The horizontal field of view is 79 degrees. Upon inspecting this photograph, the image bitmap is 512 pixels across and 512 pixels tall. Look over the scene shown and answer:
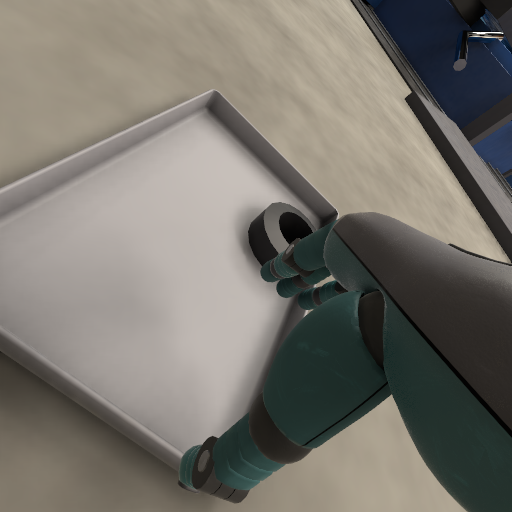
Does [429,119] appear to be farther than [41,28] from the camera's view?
Yes

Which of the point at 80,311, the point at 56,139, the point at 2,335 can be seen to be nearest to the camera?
the point at 2,335

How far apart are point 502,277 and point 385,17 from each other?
9.326 ft

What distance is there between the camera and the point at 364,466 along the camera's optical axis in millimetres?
305

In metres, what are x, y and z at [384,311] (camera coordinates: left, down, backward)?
(-0.031, 0.013, -0.076)

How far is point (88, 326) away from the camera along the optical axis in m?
0.215

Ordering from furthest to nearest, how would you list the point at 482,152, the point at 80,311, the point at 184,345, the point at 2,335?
1. the point at 482,152
2. the point at 184,345
3. the point at 80,311
4. the point at 2,335

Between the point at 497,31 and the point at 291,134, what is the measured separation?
206.1cm

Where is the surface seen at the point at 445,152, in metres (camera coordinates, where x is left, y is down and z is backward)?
(-0.790, -0.431, -1.302)

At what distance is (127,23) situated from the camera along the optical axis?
1.370 feet

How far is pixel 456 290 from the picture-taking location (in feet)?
0.204

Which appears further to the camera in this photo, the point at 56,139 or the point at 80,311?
the point at 56,139

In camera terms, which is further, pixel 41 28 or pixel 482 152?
pixel 482 152

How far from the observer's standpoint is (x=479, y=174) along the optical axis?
136.3cm

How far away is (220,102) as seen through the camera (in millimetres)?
412

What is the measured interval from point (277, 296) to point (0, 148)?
27.2 centimetres

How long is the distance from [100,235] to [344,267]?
21.4 centimetres

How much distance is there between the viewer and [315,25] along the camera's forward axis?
42.08 inches

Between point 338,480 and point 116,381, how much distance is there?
0.216m

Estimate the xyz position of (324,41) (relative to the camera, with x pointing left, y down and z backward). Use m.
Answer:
(-0.227, -0.712, -1.037)

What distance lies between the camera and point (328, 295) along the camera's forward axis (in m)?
0.187

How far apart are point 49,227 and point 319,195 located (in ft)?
1.075

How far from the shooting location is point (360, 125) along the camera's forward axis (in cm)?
83.2
